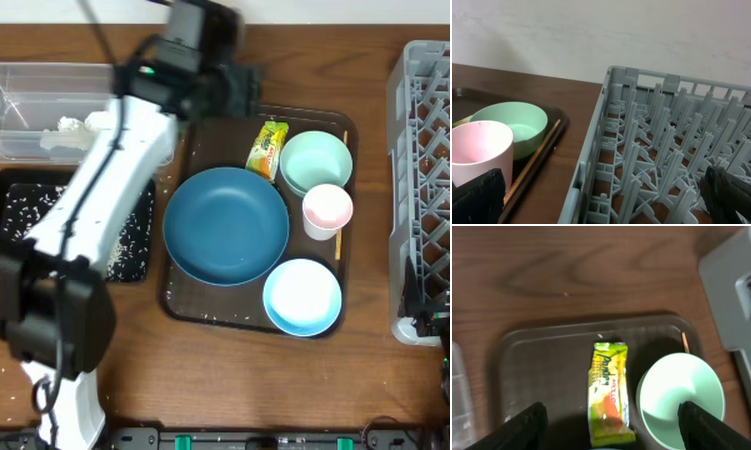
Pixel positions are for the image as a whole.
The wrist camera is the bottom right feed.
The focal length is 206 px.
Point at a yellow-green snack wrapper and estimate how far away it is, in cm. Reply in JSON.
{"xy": [610, 393], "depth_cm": 26.7}
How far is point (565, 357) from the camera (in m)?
0.273
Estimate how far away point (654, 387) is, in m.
0.292
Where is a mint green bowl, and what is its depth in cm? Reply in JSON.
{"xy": [667, 384], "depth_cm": 29.7}
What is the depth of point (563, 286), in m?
0.295
